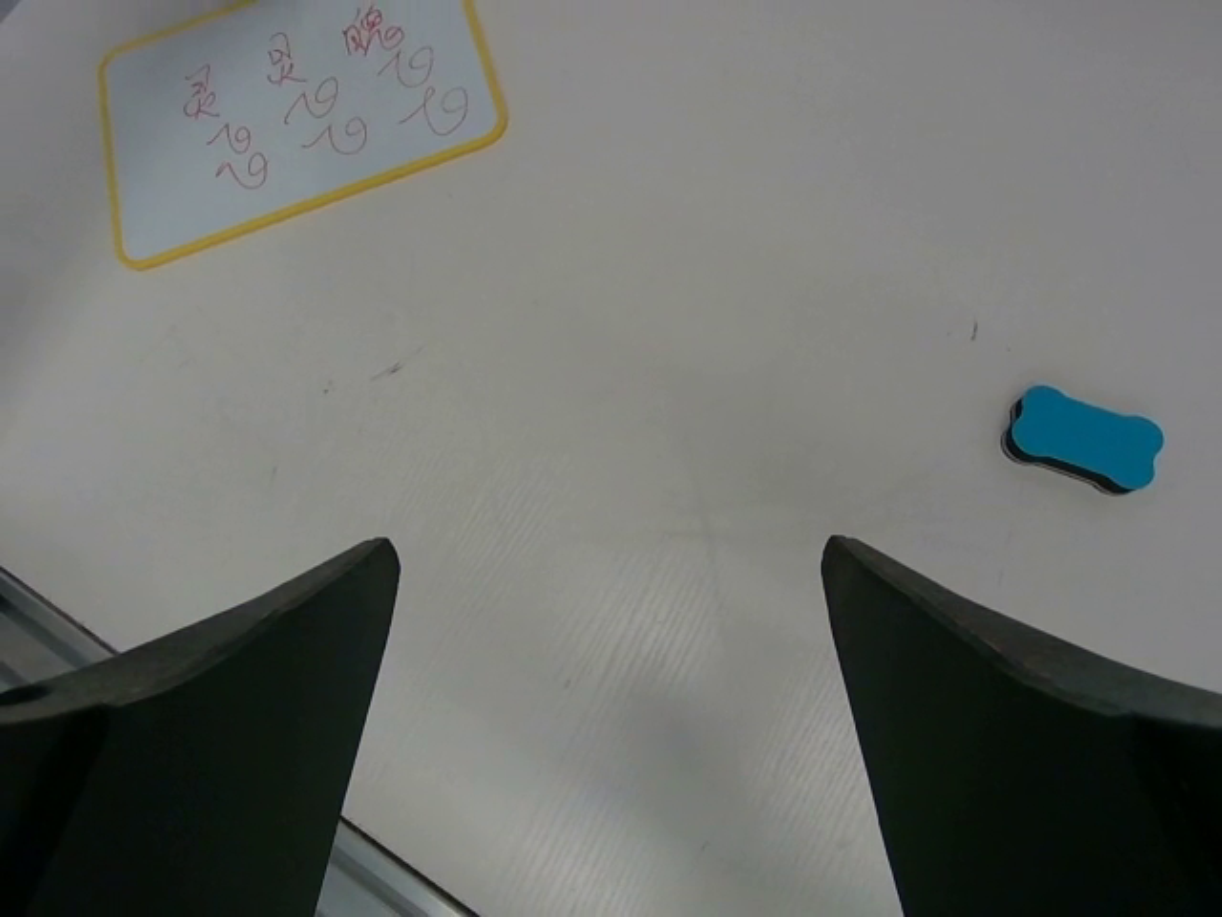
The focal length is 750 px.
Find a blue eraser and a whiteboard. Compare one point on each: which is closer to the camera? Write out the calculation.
Blue eraser: at (1104, 447), depth ≈ 38.8 cm
Whiteboard: at (249, 115), depth ≈ 55.8 cm
Compare the depths: 38.8 < 55.8
Closer: blue eraser
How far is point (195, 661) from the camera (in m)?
0.09
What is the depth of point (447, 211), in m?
0.51
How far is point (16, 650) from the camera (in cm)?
45.9
